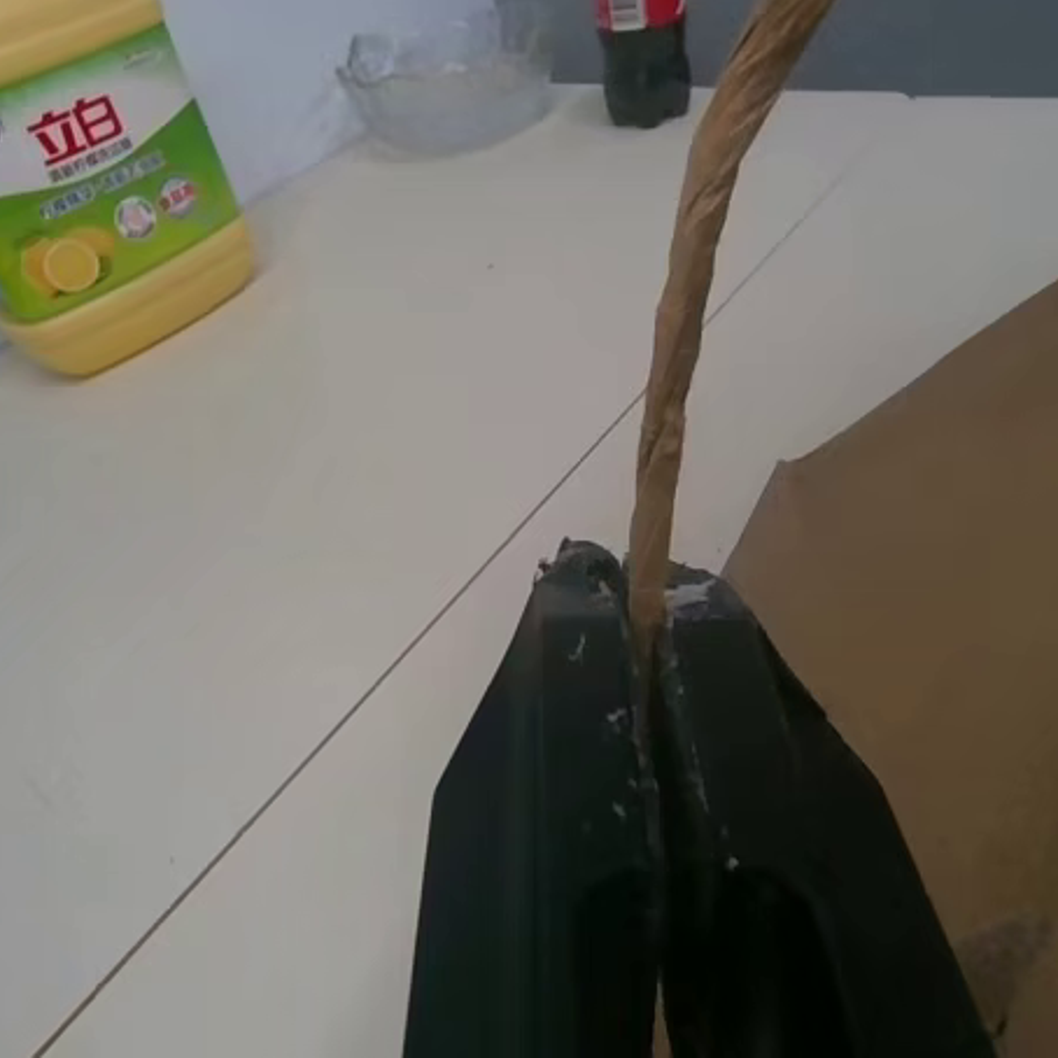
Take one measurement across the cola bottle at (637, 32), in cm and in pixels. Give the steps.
Real size ≈ 5.4 cm
Edge pixels: (600, 35), (683, 29)
Size in the image = √((683 − 600)² + (35 − 29)²) = 83 px
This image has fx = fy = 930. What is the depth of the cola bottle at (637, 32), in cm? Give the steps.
Depth = focal length × real size / size in the image = 930 × 5.4 / 83 = 60.5 cm
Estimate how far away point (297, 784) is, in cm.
27.3
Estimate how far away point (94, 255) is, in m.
0.47
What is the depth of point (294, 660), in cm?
31.1
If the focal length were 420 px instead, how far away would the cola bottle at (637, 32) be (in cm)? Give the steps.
Depth = focal length × real size / size in the image = 420 × 5.4 / 83 = 27.3 cm
